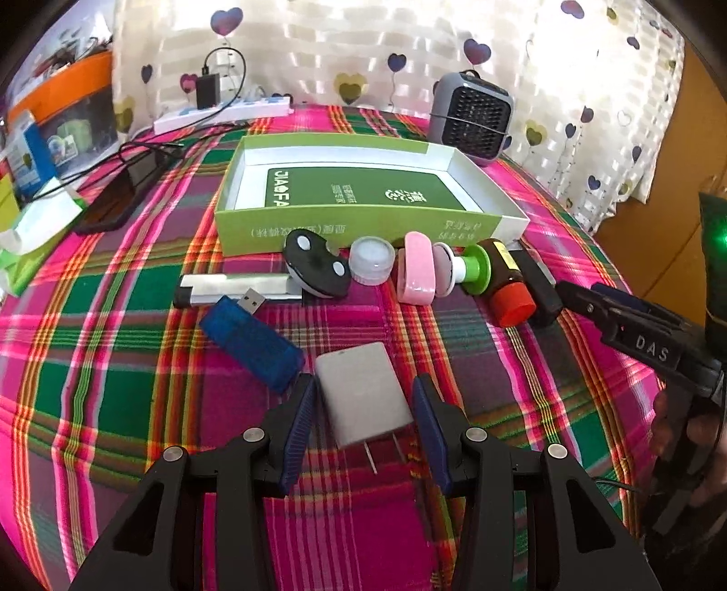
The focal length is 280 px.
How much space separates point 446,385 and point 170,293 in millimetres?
169

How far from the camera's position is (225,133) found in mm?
310

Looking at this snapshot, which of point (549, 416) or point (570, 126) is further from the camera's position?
point (570, 126)

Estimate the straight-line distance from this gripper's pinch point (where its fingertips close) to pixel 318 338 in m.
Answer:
0.032

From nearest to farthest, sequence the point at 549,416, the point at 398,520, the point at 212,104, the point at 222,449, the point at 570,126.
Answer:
the point at 222,449 < the point at 398,520 < the point at 549,416 < the point at 212,104 < the point at 570,126

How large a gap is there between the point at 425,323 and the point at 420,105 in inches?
22.22

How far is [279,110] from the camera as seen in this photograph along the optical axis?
0.370m

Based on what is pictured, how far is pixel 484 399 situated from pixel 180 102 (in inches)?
27.26

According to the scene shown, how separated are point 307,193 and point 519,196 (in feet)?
0.935

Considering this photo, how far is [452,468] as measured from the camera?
2.60 inches

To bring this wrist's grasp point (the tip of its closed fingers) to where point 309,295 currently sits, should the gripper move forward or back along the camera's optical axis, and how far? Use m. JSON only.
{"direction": "forward", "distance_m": 0.028}

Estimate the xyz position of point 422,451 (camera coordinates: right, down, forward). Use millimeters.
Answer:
(27, 65, 114)

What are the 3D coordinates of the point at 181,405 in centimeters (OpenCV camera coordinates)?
(-8.6, 4.6, 10.7)

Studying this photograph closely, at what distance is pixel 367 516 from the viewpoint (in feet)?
0.306

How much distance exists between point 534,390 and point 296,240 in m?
0.165

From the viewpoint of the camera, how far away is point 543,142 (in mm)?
536

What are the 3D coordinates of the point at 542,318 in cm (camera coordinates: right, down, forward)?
(12.2, 0.7, 16.2)

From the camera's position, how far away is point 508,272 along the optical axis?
0.157 m

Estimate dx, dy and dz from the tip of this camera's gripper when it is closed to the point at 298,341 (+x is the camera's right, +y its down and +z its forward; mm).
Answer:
(-32, -18, 10)

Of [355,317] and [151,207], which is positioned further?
[151,207]

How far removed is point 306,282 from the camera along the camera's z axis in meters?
0.138

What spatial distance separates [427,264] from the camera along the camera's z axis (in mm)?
159

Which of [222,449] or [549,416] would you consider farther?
[549,416]

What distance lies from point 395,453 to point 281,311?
0.307ft

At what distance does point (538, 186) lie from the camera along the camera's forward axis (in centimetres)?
37.9

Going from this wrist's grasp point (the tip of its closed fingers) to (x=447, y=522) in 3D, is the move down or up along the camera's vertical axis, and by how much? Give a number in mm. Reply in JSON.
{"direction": "down", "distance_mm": 60}

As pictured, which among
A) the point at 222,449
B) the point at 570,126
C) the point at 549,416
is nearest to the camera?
the point at 222,449
